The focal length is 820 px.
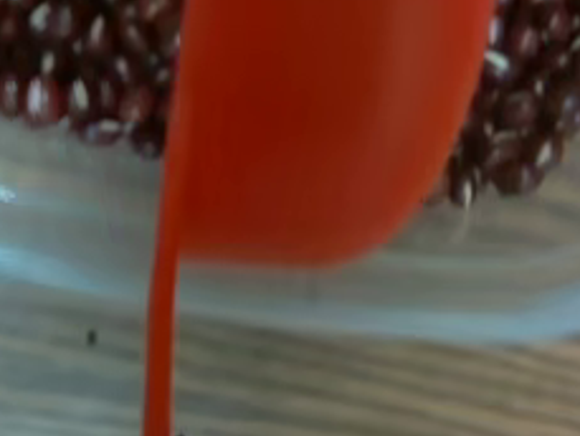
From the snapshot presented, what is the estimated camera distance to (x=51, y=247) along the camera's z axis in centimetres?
18.1

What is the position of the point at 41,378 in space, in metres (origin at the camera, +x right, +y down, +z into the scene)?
(-0.059, 0.038, 0.191)

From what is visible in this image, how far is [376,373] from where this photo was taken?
0.206 meters

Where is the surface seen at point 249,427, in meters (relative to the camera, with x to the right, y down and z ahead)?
(-0.011, 0.052, 0.205)

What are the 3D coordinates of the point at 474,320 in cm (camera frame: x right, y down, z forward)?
(4.4, 2.5, 20.7)

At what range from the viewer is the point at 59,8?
0.133 metres

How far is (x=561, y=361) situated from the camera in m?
0.214

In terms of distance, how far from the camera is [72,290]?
18.5cm

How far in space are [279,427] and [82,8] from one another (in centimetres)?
11.8

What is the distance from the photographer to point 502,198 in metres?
0.198

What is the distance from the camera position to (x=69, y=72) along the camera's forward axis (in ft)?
0.444

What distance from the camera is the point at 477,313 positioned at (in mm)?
206

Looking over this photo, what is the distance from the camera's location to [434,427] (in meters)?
0.214
